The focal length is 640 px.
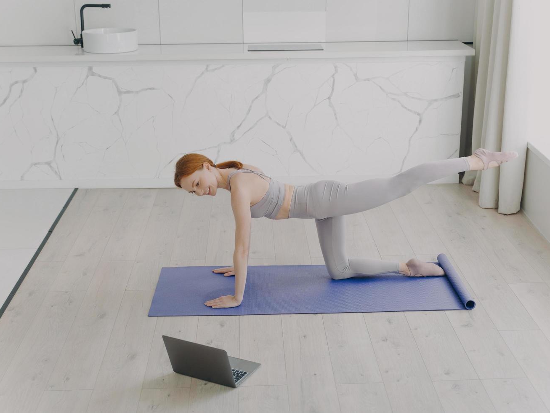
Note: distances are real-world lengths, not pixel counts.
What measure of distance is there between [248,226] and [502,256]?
1399 mm

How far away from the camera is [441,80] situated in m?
3.94

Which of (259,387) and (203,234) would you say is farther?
(203,234)

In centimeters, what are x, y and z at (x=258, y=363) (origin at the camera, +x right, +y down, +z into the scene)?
(-6, 59, 239)

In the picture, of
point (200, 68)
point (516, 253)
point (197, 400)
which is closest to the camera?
point (197, 400)

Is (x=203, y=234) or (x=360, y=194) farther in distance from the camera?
(x=203, y=234)

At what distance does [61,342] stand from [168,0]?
244 centimetres

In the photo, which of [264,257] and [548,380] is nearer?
[548,380]

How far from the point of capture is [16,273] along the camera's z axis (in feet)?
10.1

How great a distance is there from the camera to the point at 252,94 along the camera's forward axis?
3.94 meters

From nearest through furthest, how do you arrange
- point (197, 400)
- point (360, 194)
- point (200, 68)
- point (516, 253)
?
point (197, 400), point (360, 194), point (516, 253), point (200, 68)

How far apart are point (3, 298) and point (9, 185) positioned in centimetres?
144

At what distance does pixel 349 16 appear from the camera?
4178mm

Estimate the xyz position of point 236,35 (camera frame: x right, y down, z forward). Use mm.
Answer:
(-252, -1122, 4181)

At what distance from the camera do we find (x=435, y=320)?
264 centimetres

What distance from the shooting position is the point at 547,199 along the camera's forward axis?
335 cm

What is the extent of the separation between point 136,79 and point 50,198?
92 centimetres

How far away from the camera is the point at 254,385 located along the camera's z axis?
227 centimetres

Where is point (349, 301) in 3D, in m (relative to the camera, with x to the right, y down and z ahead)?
(0.33, 0.42, 2.78)

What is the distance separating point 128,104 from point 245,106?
2.38ft

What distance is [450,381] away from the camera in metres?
2.27

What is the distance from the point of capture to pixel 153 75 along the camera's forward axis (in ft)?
12.8

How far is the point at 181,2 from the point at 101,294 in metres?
2.11
